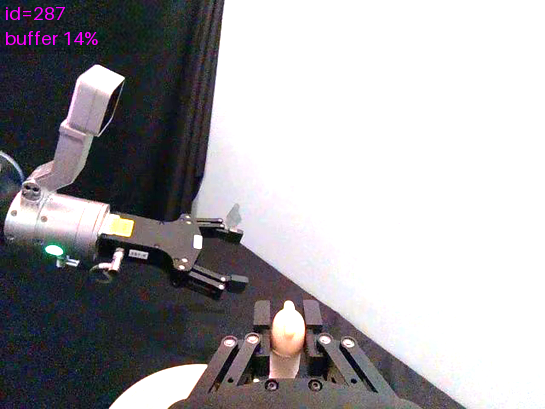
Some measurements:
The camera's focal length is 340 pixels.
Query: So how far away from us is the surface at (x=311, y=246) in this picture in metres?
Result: 0.614 meters.
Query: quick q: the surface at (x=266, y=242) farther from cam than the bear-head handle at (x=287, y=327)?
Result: Yes.
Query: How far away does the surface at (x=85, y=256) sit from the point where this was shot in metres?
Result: 0.314 meters.
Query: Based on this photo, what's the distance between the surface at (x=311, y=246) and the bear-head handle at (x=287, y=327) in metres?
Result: 0.475 meters.
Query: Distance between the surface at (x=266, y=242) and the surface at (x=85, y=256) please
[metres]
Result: 0.442 meters.
